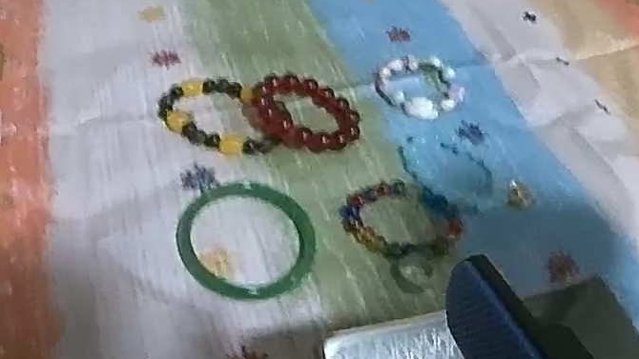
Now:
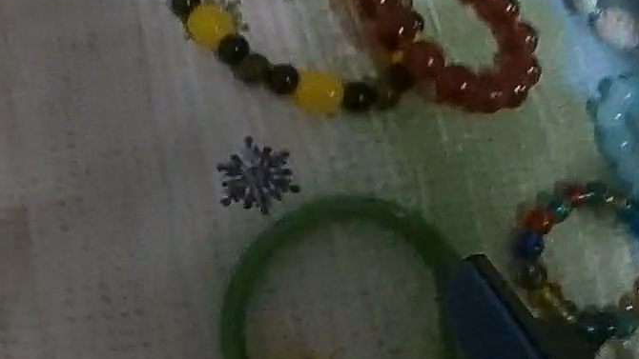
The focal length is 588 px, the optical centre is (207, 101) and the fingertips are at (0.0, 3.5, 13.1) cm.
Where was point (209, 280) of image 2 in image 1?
[174, 220]
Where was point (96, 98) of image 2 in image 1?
[121, 151]
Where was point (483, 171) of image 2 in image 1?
[322, 178]
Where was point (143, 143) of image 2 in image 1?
[144, 168]
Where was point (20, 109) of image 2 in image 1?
[82, 156]
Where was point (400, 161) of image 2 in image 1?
[273, 172]
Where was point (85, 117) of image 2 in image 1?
[115, 158]
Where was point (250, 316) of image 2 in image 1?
[193, 233]
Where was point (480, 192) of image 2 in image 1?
[320, 187]
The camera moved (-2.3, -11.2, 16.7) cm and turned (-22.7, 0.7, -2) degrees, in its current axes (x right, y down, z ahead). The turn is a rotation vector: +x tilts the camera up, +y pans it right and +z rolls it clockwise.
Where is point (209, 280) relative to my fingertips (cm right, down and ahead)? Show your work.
Same point in image 1: (174, 220)
Lens distortion: small
Corrected for the turn = (174, 220) rotated by (22.7, -0.7, 2) degrees = (167, -17)
Parallax in y = -17 − 280 = -297 px
Pixels from centre = -17 − 101 = -118 px
Depth = (focal length × move down − pixels from centre × move ahead) / parallax = (588 × (-11.2) − (-118) × 16.7) / (-297) = (-6585.6 − (-1970.6)) / (-297) = -4615 / (-297) = 15.5 cm
Right of the camera ≈ 0.0 cm
Down from the camera ≈ 4.9 cm
From the fingertips = (right, down, depth) − fingertips = (0.0, 4.9, 15.5) − (0.0, 3.5, 13.1) = (0.0, 1.4, 2.4) cm
Is that point where the fingertips would close? no
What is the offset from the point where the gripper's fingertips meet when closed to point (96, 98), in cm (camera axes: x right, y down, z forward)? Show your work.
Same point in image 1: (121, 151)
Lens distortion: small
Corrected for the turn = (121, 151) rotated by (22.7, -0.7, 2) degrees = (112, -92)
Parallax in y = -92 − 98 = -190 px
Pixels from centre = -92 − 101 = -193 px
Depth = (focal length × move down − pixels from centre × move ahead) / parallax = (588 × (-11.2) − (-193) × 16.7) / (-190) = (-6585.6 − (-3223.1)) / (-190) = -3362.5 / (-190) = 17.7 cm
Right of the camera = (x − centre x) × depth / focal length = (96 − 207) × 17.7 / 588 = -3.3 cm
Down from the camera = (y − centre y) × depth / focal length = (98 − 101) × 17.7 / 588 = -0.1 cm
From the fingertips = (right, down, depth) − fingertips = (-3.3, -0.1, 17.7) − (0.0, 3.5, 13.1) = (-3.3, -3.6, 4.6) cm
Is that point where the fingertips would close? no
